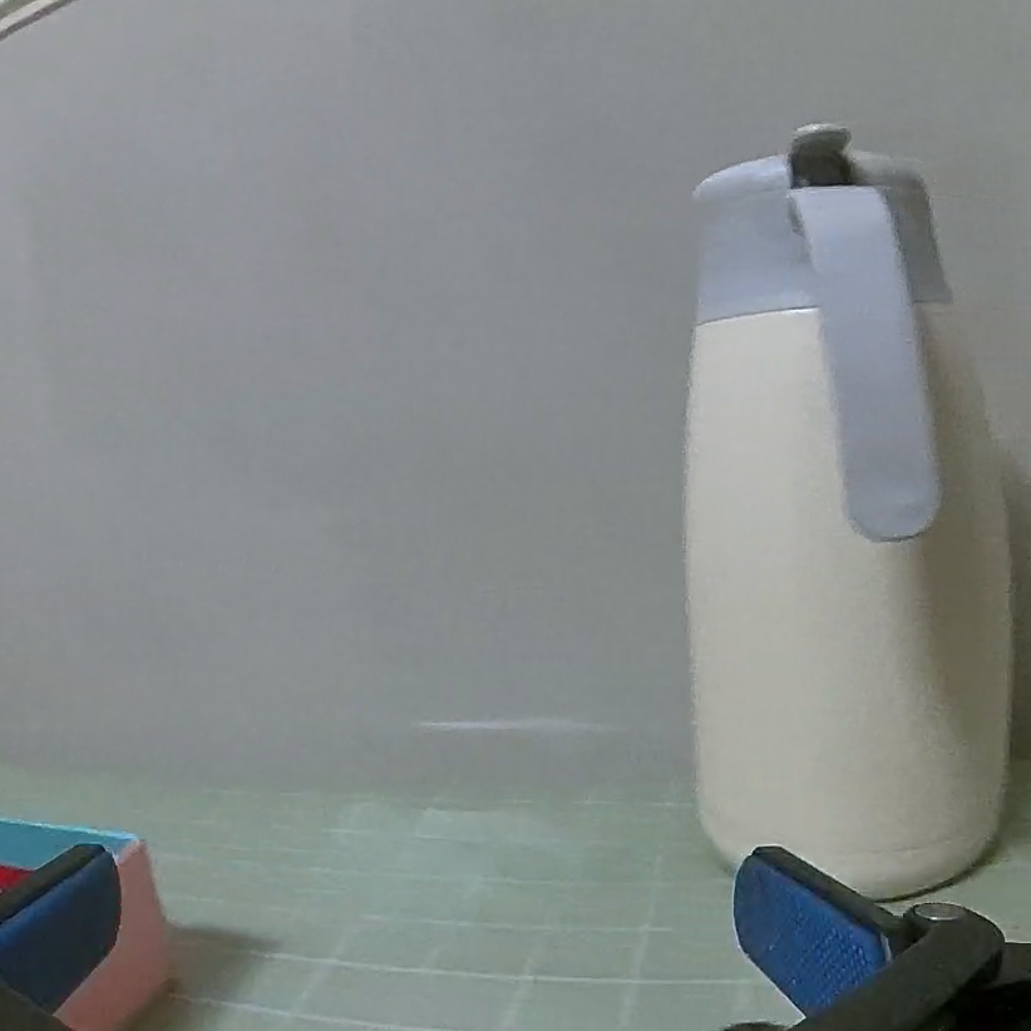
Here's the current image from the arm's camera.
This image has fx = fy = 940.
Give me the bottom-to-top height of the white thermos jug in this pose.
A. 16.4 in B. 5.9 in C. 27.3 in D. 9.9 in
D.
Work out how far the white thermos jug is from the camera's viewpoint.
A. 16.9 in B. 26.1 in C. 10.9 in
C.
